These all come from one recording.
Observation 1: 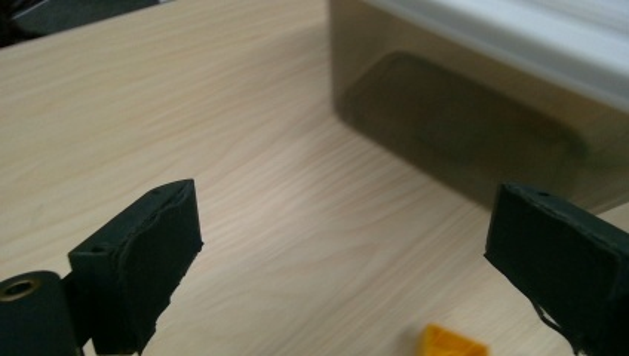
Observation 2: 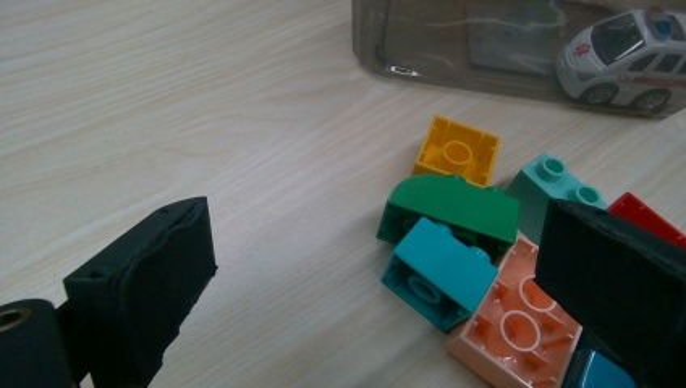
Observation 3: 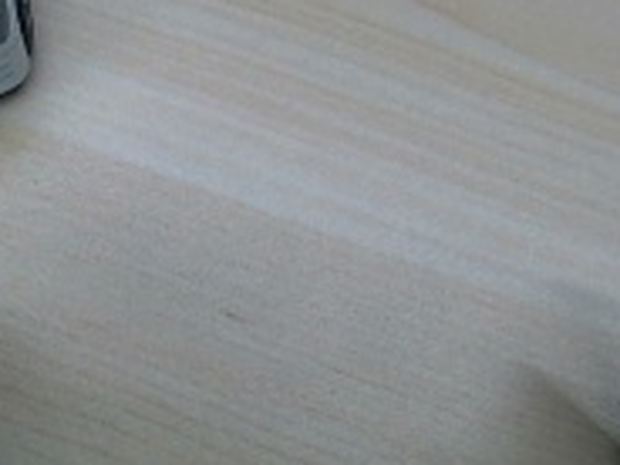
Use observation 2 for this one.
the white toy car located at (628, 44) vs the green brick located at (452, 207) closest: The green brick.
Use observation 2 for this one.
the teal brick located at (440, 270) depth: 118 millimetres.
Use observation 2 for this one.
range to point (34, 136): 180 millimetres.
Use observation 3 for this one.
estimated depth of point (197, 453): 94 millimetres.
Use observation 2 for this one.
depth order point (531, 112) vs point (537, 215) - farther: Point (531, 112).
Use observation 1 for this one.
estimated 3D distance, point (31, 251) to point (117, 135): 102 millimetres.
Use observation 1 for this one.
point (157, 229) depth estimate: 72 millimetres.
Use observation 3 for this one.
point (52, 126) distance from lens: 114 millimetres.
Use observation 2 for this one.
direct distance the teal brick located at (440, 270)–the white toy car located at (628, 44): 168 millimetres.
